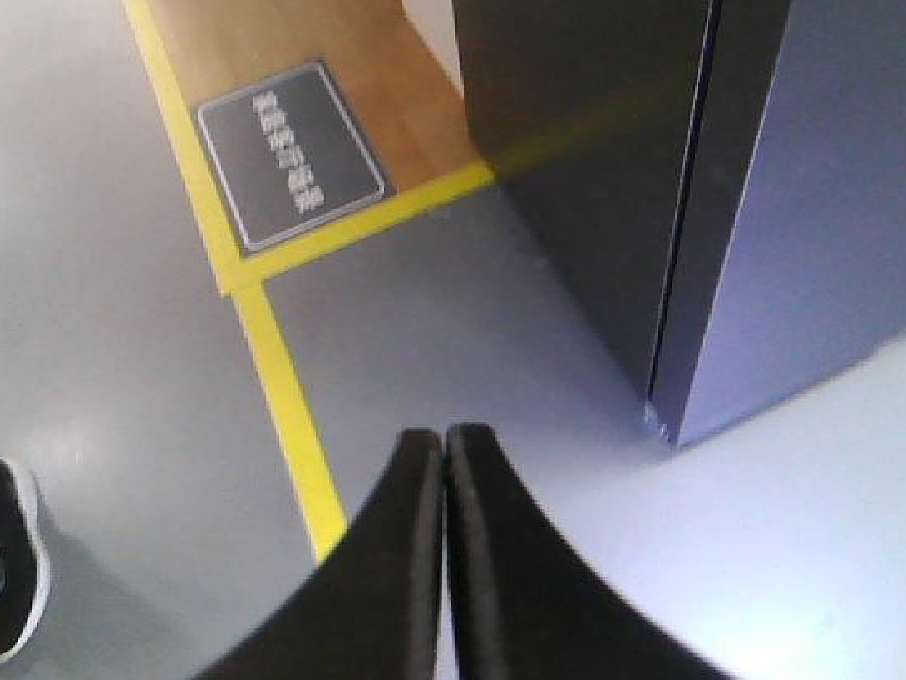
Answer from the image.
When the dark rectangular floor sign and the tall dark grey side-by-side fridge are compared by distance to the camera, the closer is the tall dark grey side-by-side fridge.
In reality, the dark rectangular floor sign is 279 millimeters wide.
